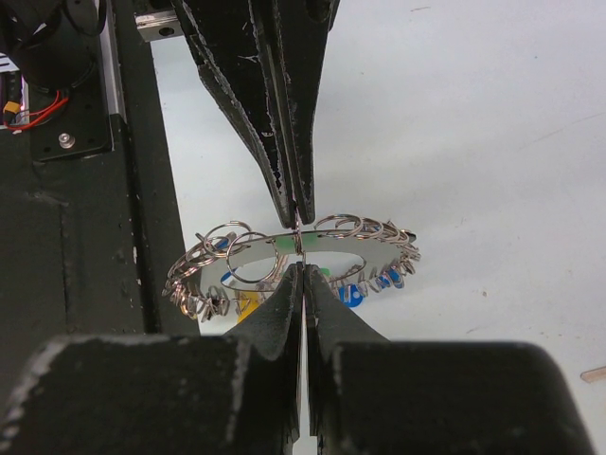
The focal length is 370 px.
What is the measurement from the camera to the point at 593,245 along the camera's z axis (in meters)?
0.342

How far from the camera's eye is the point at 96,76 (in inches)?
14.78

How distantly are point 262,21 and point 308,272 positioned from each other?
7.9 cm

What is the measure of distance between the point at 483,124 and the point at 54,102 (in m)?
0.432

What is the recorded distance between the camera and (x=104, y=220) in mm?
332

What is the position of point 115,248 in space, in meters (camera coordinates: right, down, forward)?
(-0.170, 0.017, 0.325)

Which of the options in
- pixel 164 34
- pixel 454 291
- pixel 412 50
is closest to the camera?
pixel 164 34

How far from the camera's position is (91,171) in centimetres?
34.7

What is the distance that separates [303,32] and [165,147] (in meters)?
0.297

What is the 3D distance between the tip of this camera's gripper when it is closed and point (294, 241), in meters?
0.023

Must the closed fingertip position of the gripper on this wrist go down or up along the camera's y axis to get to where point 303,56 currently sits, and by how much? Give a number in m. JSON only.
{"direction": "up", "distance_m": 0.069}

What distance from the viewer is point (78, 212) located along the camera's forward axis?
0.333 m

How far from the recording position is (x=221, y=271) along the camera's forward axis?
0.623 ft

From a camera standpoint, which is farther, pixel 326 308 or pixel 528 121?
pixel 528 121

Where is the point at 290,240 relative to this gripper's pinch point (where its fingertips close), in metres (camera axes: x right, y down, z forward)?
(-0.007, -0.012, 0.020)

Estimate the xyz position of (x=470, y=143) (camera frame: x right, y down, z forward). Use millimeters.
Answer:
(165, -88, 374)

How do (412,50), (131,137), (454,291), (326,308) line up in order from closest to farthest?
(326,308) → (454,291) → (131,137) → (412,50)

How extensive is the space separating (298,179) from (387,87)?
30.4 centimetres

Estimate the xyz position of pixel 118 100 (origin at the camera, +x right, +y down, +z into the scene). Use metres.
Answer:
(-0.194, -0.132, 0.378)

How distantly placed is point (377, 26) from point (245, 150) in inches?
8.56

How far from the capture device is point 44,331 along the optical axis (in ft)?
0.983

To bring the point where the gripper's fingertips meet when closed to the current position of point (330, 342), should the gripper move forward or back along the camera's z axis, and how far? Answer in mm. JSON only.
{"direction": "back", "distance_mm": 76}

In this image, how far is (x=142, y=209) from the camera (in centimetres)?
34.7

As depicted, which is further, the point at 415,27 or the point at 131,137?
the point at 415,27

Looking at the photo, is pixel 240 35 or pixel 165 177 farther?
pixel 165 177

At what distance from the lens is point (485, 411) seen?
0.030m

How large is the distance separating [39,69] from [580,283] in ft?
1.730
